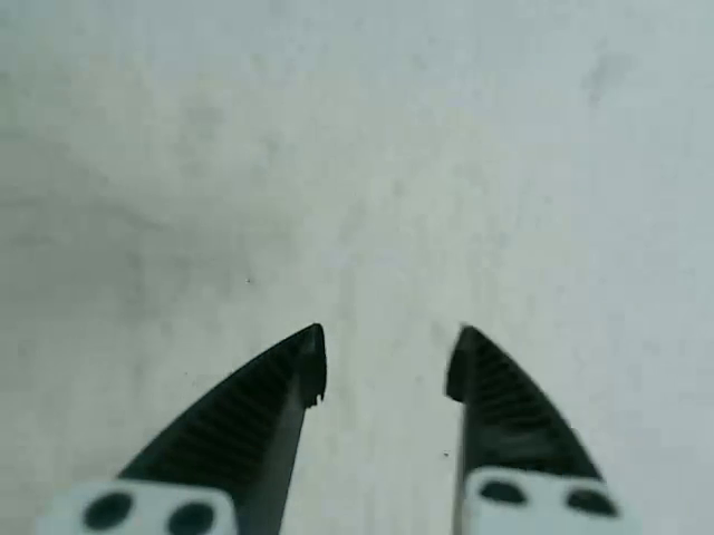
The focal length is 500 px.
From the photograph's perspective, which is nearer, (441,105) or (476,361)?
(476,361)

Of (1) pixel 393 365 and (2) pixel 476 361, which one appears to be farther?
(1) pixel 393 365

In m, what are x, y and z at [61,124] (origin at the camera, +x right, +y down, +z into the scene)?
(-0.127, -0.059, 0.208)

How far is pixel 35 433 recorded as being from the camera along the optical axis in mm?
191

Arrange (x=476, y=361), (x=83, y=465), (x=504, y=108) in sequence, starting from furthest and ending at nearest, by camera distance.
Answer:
(x=504, y=108) → (x=83, y=465) → (x=476, y=361)

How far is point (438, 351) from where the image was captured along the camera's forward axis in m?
0.217

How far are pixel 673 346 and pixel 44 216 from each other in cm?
27.8

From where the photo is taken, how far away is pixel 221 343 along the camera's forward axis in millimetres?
205

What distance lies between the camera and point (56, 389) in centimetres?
19.4

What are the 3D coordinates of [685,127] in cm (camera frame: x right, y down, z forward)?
(15.8, -7.0, 25.1)

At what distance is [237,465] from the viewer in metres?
0.087

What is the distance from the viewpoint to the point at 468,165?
9.12 inches

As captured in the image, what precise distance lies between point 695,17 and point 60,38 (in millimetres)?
309

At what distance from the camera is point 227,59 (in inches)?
8.77

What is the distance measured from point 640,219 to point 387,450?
16.0 centimetres

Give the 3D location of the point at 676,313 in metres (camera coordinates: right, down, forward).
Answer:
(0.144, 0.021, 0.235)

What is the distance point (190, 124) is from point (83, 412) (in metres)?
0.124

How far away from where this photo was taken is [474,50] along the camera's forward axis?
0.241 metres

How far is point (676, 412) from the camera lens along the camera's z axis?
22.8 cm

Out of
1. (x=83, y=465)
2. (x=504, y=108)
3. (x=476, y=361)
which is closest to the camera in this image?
(x=476, y=361)

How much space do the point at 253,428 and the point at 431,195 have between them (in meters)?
0.154

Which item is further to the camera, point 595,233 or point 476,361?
point 595,233

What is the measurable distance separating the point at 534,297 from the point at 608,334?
0.125 ft
